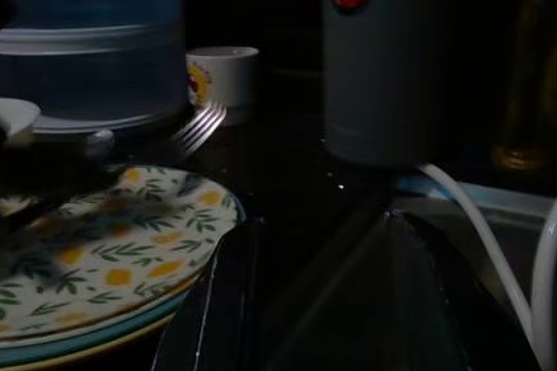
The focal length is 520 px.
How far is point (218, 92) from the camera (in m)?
0.58
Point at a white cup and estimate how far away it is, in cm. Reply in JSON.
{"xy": [220, 70], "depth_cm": 57.7}
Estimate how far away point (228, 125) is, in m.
0.60
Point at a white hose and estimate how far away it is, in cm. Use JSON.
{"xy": [514, 292], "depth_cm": 29.6}
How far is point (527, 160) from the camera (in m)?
0.47
